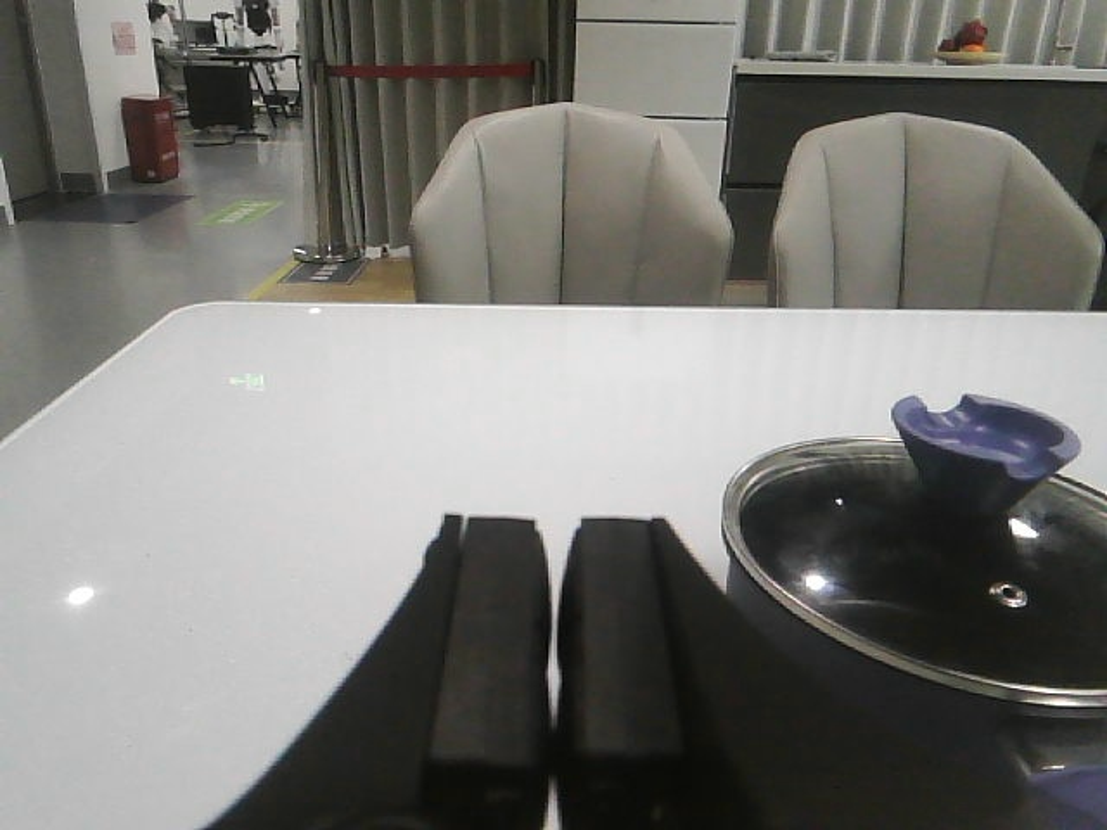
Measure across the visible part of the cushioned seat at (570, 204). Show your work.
Real size ~ 44.3 cm
Opposite edges: (417, 204), (720, 204)
Size in pixels = 720 - 417 = 303 px
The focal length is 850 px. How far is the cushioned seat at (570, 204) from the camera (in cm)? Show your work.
Depth = focal length * real size / size in pixels = 850 * 44.3 / 303 = 124.3 cm
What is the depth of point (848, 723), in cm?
7.3
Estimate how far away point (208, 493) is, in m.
0.524
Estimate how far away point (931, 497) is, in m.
0.310
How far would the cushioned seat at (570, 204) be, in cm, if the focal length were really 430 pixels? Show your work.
Depth = focal length * real size / size in pixels = 430 * 44.3 / 303 = 62.9 cm
